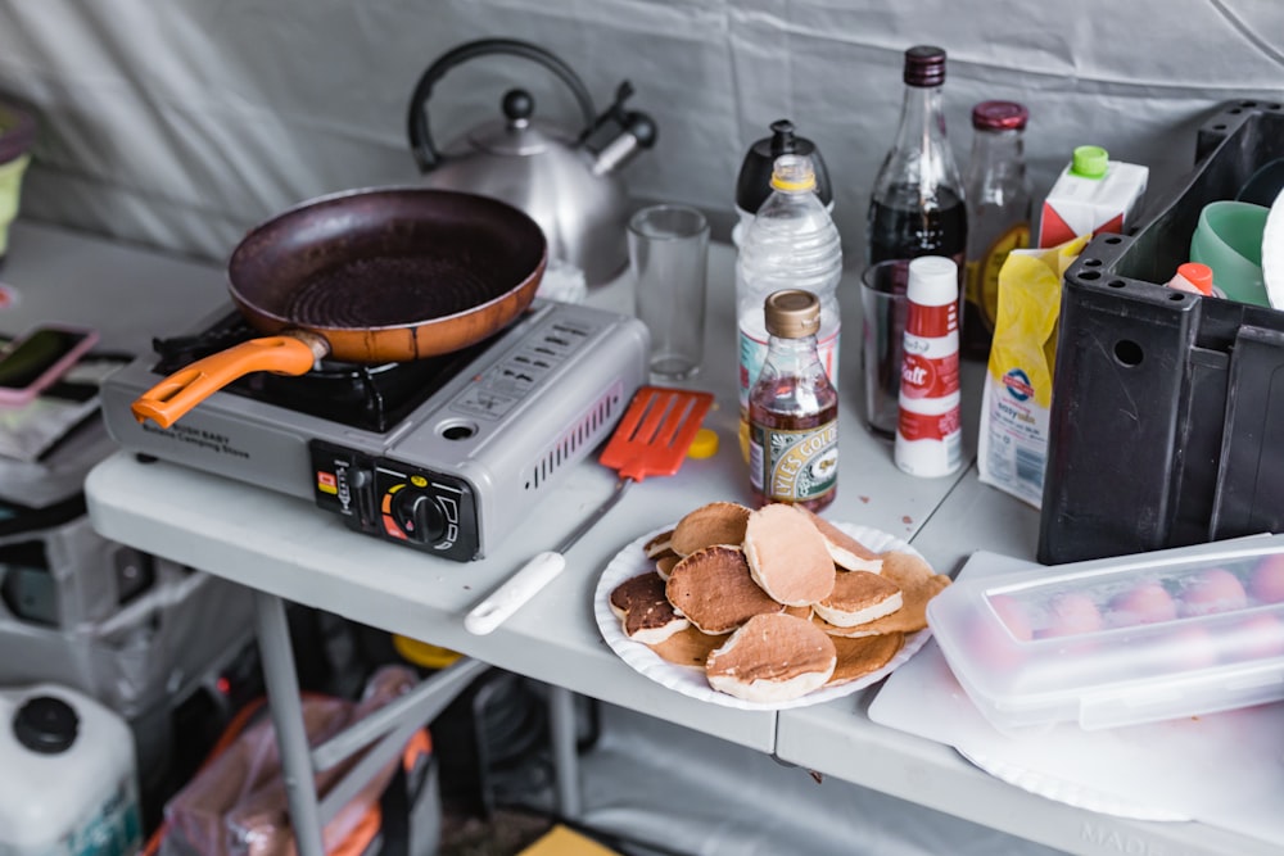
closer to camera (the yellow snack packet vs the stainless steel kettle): yellow snack packet
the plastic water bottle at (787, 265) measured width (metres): 0.08
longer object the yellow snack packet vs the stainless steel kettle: stainless steel kettle
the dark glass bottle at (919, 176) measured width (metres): 0.07
